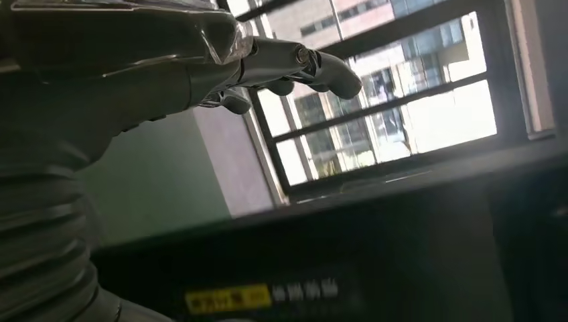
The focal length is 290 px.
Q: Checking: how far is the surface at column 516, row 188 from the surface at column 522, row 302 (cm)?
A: 9.7cm
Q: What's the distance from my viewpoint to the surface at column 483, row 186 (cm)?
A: Depth: 21.1cm.
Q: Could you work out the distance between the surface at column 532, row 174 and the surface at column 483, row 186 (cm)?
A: The distance is about 3.1cm.
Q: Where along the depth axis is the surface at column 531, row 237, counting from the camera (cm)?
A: Depth: 21.4cm.
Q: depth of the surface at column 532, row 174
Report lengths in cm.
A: Depth: 20.3cm.
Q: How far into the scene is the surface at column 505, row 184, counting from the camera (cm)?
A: Looks like 20.8cm.
